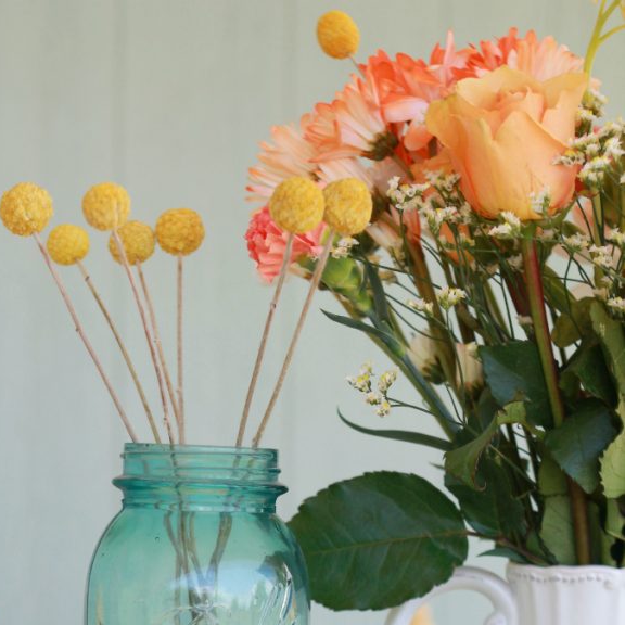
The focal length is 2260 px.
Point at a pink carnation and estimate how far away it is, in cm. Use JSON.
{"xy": [275, 243], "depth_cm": 106.1}
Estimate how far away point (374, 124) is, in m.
1.057
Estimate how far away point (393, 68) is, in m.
1.047
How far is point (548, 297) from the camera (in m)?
1.072
